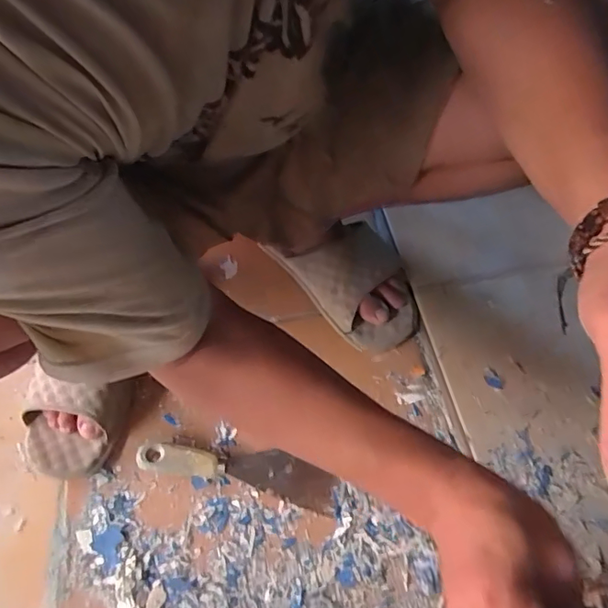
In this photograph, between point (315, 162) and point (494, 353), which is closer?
point (315, 162)

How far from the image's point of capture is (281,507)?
1.648ft

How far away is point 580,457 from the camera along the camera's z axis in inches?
19.56

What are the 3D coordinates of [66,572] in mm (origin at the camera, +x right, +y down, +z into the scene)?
(-221, 250, 480)

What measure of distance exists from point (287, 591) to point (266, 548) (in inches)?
1.59

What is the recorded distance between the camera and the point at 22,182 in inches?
8.33

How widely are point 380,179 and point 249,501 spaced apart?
329 millimetres

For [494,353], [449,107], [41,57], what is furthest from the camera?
[494,353]

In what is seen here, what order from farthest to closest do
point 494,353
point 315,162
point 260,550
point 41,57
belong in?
point 494,353 > point 260,550 > point 315,162 > point 41,57

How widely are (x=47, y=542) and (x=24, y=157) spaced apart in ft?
1.42

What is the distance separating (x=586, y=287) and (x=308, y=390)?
18.3 centimetres

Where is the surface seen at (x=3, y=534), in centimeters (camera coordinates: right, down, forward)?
(-29.3, 22.4, 50.3)

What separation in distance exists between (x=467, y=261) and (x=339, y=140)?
0.972 feet

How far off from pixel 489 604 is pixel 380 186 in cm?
29.5

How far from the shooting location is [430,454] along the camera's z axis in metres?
0.30

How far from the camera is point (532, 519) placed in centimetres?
27.0

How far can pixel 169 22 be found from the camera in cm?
21.9

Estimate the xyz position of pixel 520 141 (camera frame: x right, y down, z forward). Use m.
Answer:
(0.119, -0.089, 0.284)

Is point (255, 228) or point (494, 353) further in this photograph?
point (494, 353)

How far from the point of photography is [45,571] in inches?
19.04

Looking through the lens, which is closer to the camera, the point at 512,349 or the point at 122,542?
the point at 122,542

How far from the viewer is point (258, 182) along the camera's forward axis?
0.45 metres

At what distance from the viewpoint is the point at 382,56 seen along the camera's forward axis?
1.303 feet
